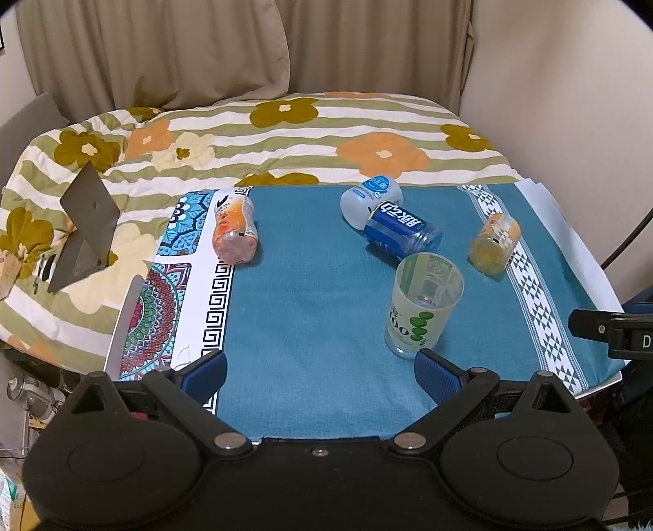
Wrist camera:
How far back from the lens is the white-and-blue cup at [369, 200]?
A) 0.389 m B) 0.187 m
A
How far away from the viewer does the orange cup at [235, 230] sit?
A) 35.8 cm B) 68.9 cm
A
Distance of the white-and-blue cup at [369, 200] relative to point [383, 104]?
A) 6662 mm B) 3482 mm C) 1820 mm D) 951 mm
D
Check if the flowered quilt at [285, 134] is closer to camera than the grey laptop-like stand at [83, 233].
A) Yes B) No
B
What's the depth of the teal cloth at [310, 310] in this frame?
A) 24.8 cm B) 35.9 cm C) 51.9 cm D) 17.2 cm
B
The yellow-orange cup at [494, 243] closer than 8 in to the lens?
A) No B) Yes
A
